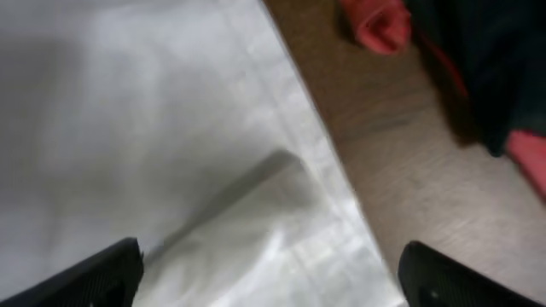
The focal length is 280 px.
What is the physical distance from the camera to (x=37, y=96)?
16.7 centimetres

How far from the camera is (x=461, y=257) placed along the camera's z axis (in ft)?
0.55

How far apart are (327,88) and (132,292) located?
136 millimetres

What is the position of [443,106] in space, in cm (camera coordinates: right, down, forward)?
(10.2, -2.8, 16.3)

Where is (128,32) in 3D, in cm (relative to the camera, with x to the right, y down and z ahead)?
(-8.4, -7.1, 16.3)

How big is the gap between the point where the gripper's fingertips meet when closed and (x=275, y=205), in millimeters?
73

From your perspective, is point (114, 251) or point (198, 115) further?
point (198, 115)

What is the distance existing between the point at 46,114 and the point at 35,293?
0.15m

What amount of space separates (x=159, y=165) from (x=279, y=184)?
0.07 m

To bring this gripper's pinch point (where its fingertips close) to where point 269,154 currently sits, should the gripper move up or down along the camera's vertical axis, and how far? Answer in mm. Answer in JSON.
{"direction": "up", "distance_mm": 33}

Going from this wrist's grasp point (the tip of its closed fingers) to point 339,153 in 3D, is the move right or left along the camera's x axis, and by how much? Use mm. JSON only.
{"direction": "right", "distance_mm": 42}

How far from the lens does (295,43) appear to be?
163 mm

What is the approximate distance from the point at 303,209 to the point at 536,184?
0.460 feet

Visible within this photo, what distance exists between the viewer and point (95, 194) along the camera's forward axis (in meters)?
0.17

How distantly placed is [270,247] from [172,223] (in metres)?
0.06

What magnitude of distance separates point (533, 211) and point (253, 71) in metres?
0.19

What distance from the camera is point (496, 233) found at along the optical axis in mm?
166

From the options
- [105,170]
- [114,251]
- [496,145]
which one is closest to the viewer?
[114,251]

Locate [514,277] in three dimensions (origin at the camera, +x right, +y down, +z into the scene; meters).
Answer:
(0.148, 0.076, 0.167)

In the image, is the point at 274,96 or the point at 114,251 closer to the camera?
the point at 114,251

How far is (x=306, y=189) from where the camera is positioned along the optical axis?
0.17 metres

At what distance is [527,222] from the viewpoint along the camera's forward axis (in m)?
0.17

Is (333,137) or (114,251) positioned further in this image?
(333,137)

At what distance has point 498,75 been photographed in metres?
0.14

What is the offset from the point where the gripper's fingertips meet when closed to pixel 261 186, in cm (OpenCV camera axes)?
(-0.5, -1.4, 7.2)

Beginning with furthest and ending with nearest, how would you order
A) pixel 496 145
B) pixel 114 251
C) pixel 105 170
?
1. pixel 105 170
2. pixel 496 145
3. pixel 114 251

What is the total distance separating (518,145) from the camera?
16.1 cm
